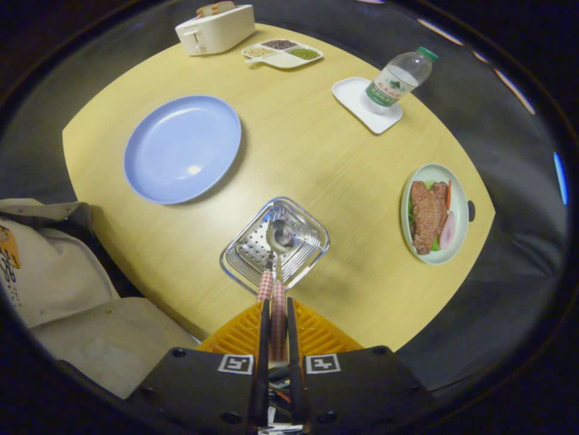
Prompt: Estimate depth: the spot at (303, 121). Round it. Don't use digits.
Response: twenty-nine centimetres

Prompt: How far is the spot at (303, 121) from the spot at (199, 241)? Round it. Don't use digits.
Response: twenty-eight centimetres

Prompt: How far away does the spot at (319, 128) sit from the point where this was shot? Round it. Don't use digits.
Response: twenty-nine centimetres

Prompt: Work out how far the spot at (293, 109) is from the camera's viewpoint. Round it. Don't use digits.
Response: twenty-nine centimetres

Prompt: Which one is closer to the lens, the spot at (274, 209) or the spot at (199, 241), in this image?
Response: the spot at (274, 209)

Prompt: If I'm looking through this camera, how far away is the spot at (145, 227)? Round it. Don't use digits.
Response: twenty-eight centimetres

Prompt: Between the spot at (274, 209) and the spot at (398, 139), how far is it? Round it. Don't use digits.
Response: twenty-eight centimetres

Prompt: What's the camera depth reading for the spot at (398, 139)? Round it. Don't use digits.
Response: thirty centimetres

